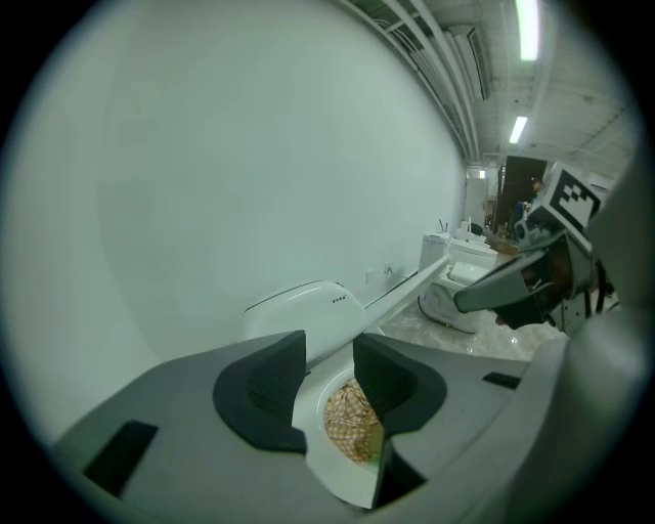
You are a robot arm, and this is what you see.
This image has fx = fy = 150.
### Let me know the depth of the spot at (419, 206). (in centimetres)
134.1 cm

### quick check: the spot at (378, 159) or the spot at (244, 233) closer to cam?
the spot at (244, 233)

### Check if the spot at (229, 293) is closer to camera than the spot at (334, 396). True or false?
false

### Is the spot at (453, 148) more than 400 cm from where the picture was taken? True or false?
false

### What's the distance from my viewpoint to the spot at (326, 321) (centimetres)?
41.7 cm

